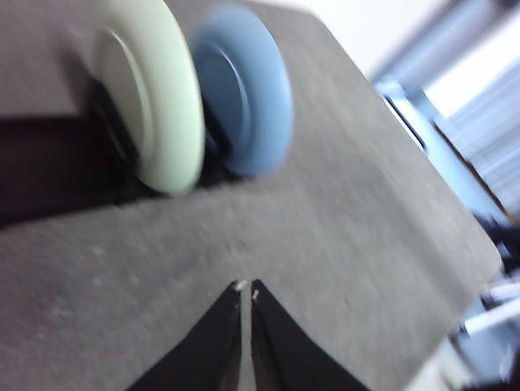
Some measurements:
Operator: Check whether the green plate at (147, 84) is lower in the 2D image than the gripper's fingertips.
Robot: no
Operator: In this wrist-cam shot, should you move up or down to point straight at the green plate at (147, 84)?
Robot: up
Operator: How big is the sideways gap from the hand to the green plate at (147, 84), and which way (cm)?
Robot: left: 8 cm
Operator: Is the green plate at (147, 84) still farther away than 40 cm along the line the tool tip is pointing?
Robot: no
